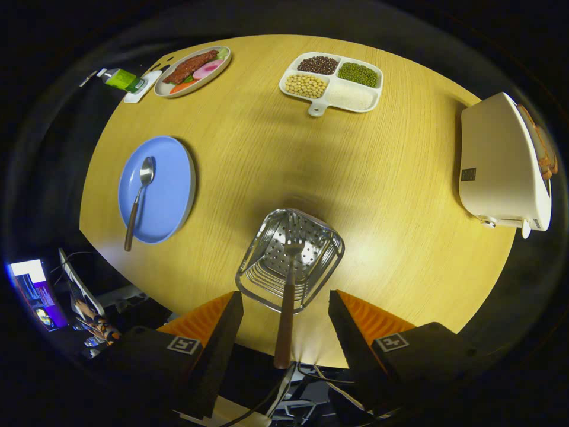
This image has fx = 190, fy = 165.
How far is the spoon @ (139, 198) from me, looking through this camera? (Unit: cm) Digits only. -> 30.6
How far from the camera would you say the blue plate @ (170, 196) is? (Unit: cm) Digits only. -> 29.1
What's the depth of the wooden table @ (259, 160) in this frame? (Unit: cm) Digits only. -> 27.0
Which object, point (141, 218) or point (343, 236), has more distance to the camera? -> point (141, 218)
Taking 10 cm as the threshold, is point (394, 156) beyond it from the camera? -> yes
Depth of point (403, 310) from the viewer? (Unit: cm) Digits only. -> 22.5
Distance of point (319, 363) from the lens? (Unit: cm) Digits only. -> 24.7
